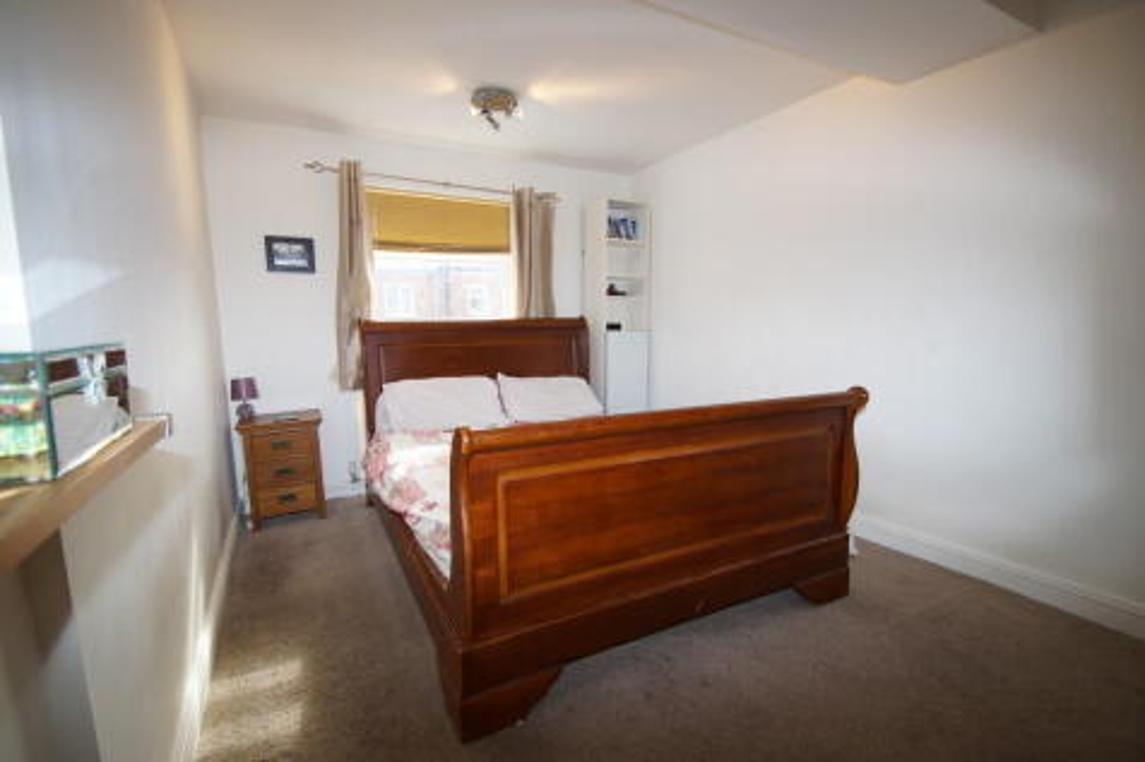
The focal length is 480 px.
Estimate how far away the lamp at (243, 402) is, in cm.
280.3
